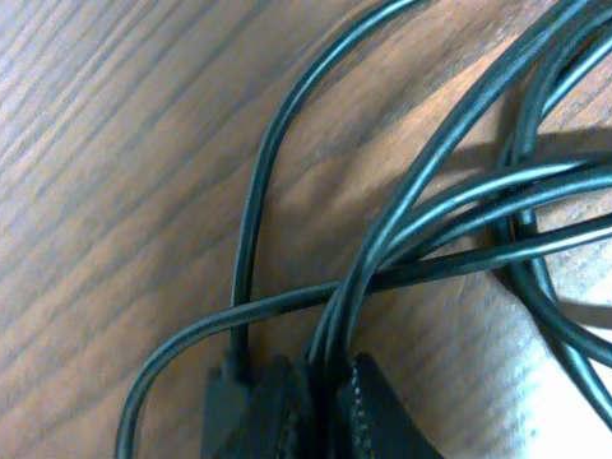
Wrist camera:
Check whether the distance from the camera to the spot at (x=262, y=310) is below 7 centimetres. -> no
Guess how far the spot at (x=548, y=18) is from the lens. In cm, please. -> 8.4 centimetres
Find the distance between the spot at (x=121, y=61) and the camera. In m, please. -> 0.121 metres
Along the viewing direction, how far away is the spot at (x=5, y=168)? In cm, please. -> 13.2 centimetres
